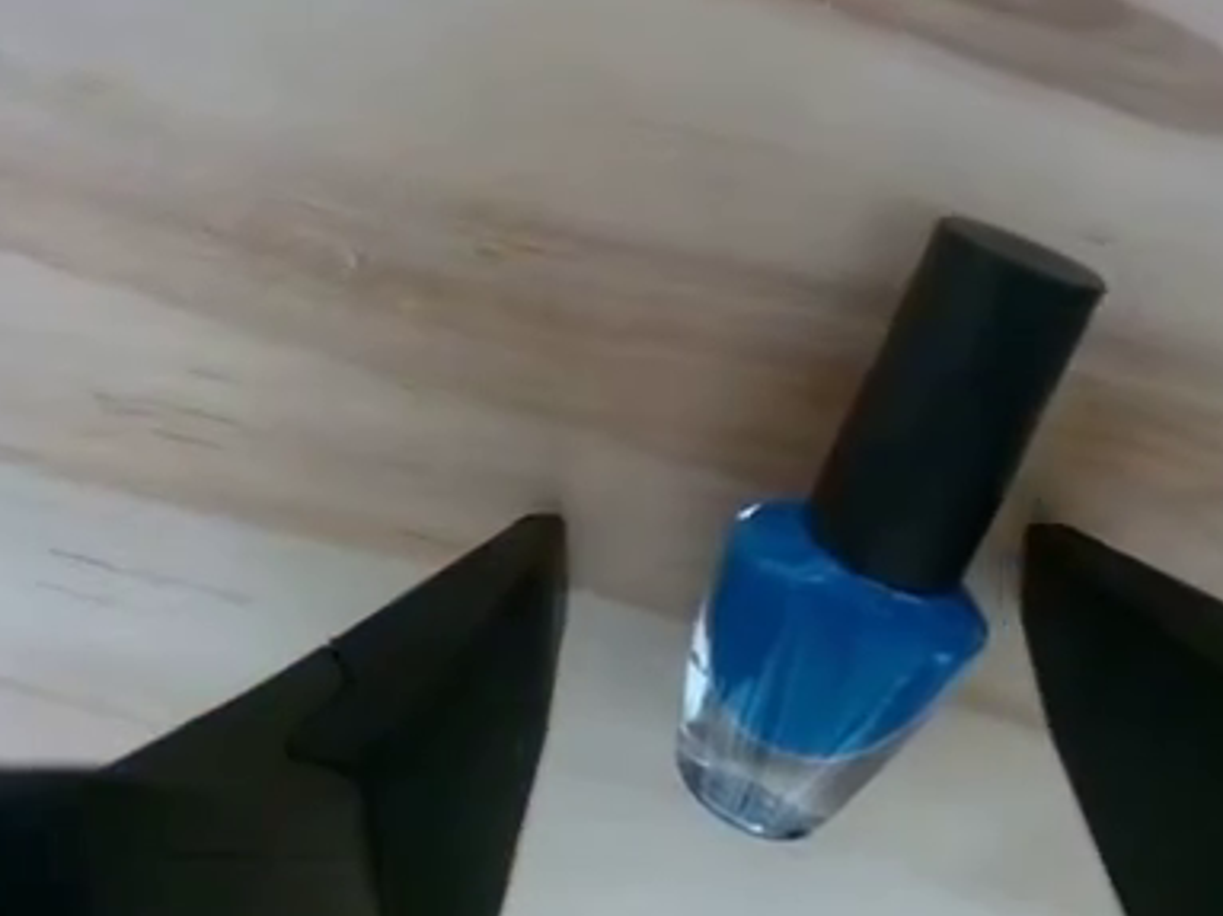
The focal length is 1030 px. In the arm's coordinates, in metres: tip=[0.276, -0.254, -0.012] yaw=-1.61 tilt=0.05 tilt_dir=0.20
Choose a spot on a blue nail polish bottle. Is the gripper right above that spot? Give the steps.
Blue nail polish bottle: at (831, 646)
Going straight down, the gripper lands at: (793, 561)
Error right in the image ≈ 0.002 m
Error up in the image ≈ 0.000 m
Image right, in the arm's axes = (cos(yaw), sin(yaw)) = (cos(-1.61), sin(-1.61)) = (-0.039, -0.999)
Image up, in the arm's axes = (-sin(yaw), cos(yaw)) = (0.999, -0.039)
Move = error right * image right + error up * image up = 0.002 * (-0.039, -0.999) + 0.000 * (0.999, -0.039) = (0.000, -0.002) m
Target = tip + move = (0.276, -0.254) + (0.000, -0.002) = (0.276, -0.256) m
Length of the move = sqrt(0.000^2 + (-0.002)^2) = 0.002 m
Lined up (within 0.02 m)? 0.002 < 0.02, so yes
